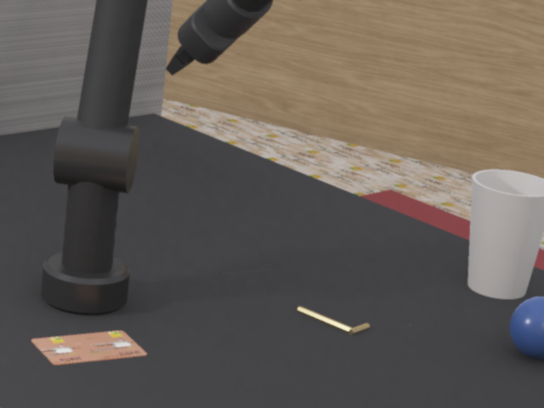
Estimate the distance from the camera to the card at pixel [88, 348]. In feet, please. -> 4.9 feet
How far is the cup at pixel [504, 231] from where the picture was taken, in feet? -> 5.6 feet
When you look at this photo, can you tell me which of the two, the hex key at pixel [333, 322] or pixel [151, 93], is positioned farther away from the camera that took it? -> pixel [151, 93]
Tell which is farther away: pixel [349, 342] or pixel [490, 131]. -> pixel [490, 131]
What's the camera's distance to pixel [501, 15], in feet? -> 16.6 feet
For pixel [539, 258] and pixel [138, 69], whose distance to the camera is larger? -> pixel [539, 258]
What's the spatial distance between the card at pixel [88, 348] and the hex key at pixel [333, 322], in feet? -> 0.8 feet
